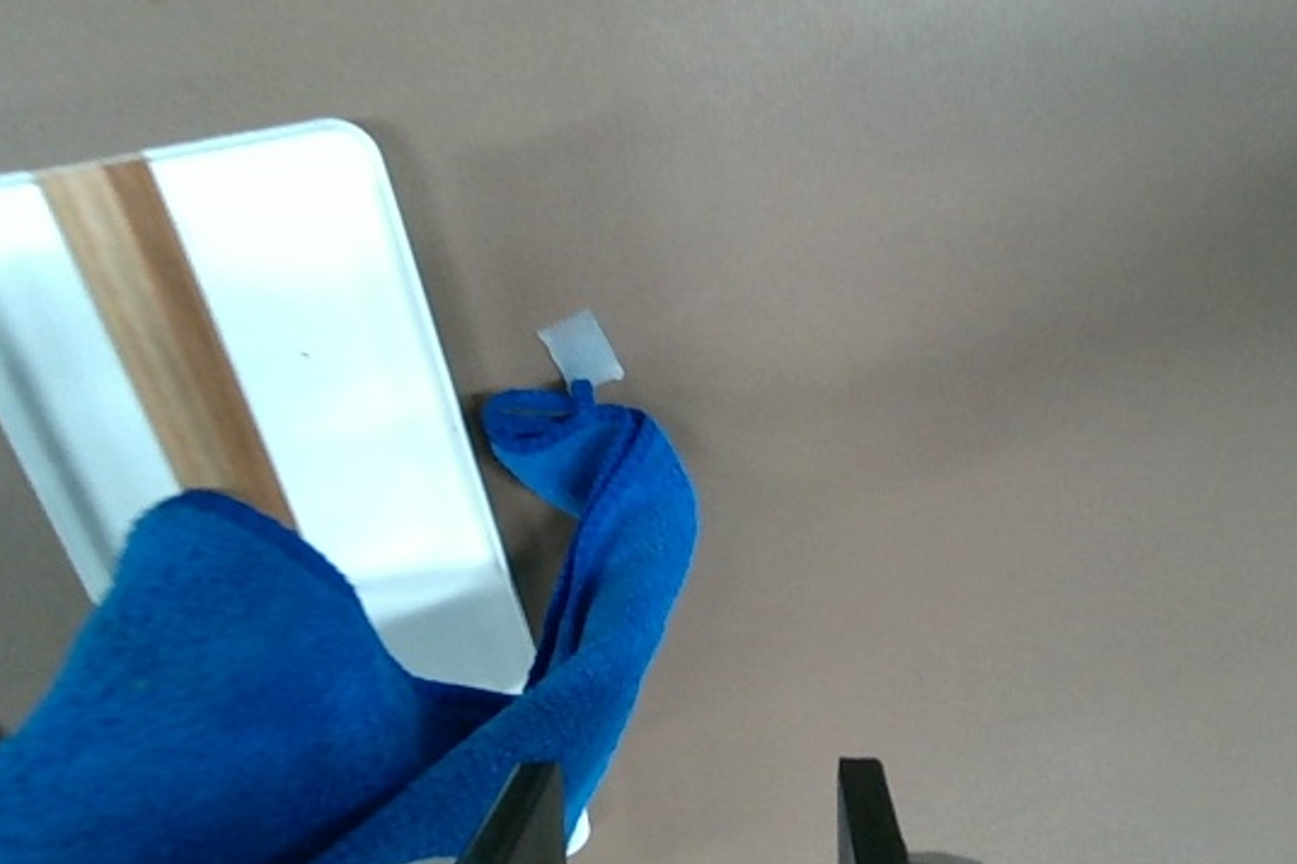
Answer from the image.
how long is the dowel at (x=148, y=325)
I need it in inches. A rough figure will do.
It's about 2 inches long.
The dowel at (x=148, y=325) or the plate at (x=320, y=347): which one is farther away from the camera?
Probably the plate.
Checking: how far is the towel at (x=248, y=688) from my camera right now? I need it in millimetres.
The camera is 152 millimetres from the towel at (x=248, y=688).
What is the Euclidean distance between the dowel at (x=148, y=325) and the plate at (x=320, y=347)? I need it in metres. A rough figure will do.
My estimate is 0.11 metres.
